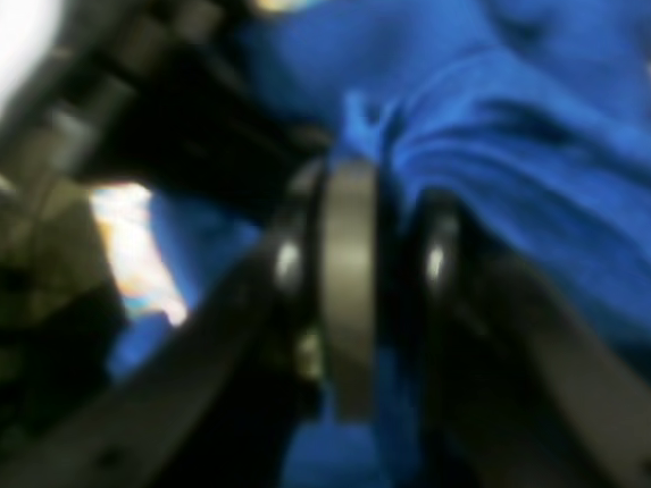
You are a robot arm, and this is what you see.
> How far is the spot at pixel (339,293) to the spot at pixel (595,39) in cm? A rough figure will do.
roughly 17 cm
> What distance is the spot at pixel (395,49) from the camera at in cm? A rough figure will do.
roughly 24 cm
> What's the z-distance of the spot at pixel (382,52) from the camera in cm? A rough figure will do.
roughly 24 cm
